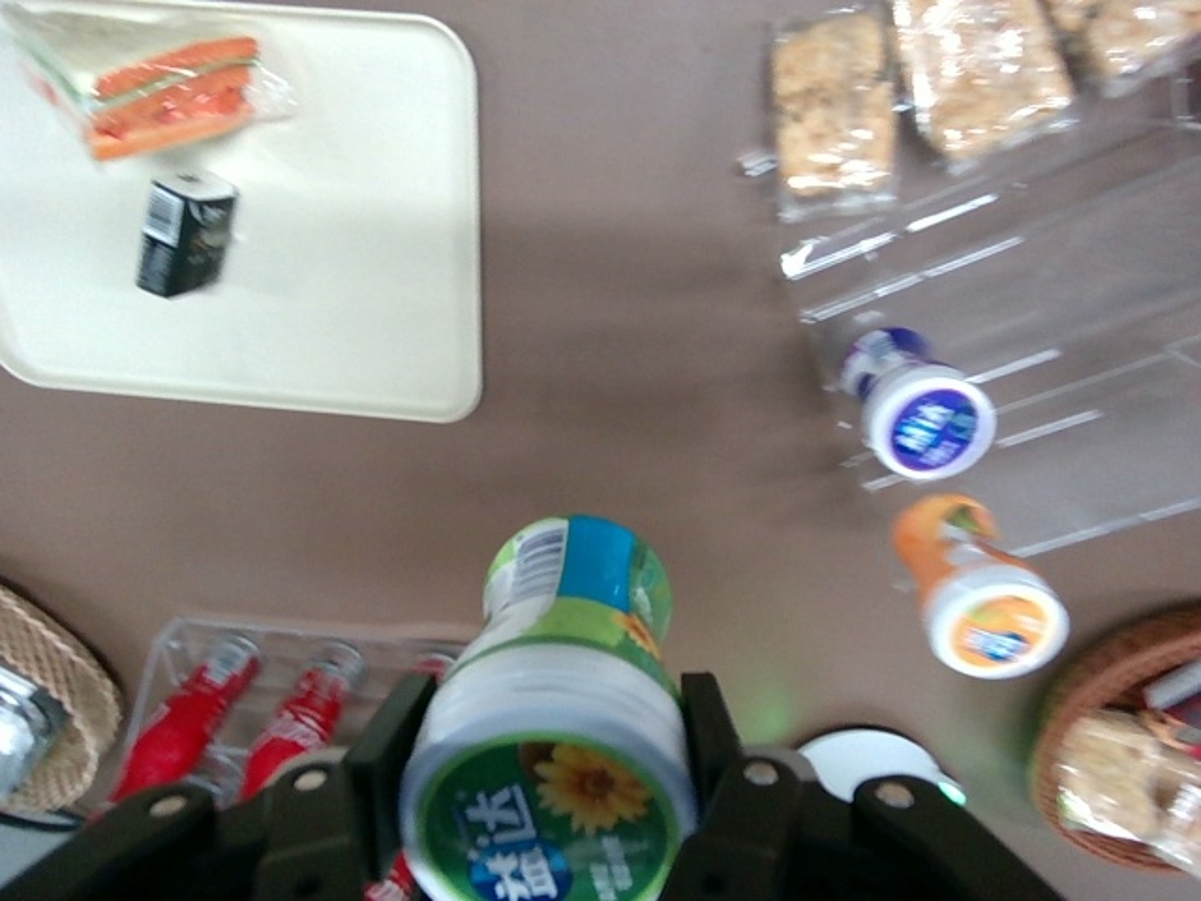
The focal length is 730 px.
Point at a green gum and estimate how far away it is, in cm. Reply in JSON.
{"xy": [554, 742], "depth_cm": 12.0}
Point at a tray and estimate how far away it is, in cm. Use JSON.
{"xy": [376, 282], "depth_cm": 50.8}
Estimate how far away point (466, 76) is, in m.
0.444
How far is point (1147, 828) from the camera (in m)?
0.600
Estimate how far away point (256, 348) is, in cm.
53.8
